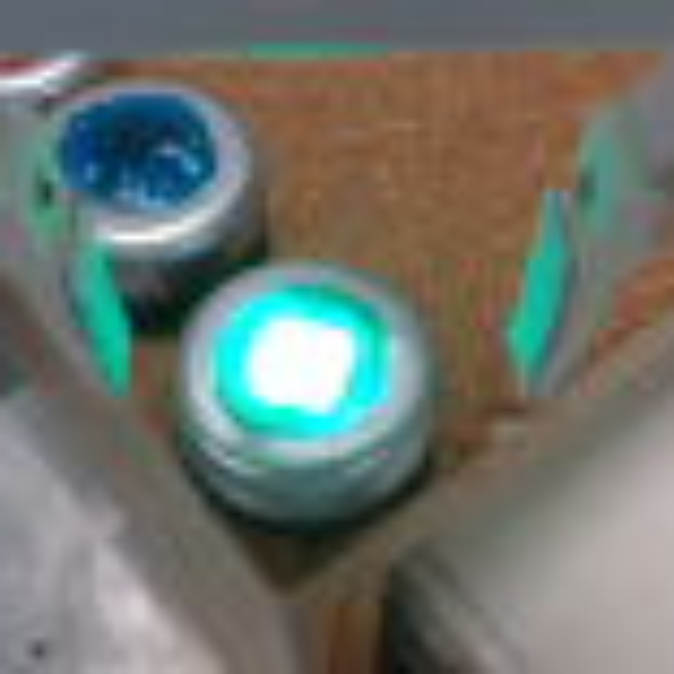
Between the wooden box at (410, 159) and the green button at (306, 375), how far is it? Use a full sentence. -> The Euclidean distance from the green button at (306, 375) to the wooden box at (410, 159) measures 4.3 inches.
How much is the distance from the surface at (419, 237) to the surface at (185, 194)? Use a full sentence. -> The surface at (185, 194) lies at a distance from the surface at (419, 237) of about 3.0 inches.
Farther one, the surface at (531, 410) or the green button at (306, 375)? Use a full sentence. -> Between the surface at (531, 410) and the green button at (306, 375), the one lying at greater depth is the surface at (531, 410).
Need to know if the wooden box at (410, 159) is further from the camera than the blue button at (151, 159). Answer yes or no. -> Yes
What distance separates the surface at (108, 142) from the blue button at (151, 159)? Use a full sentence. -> The distance separating the surface at (108, 142) and the blue button at (151, 159) is roughly 0.5 inches.
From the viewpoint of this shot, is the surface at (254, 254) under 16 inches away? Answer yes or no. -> Yes
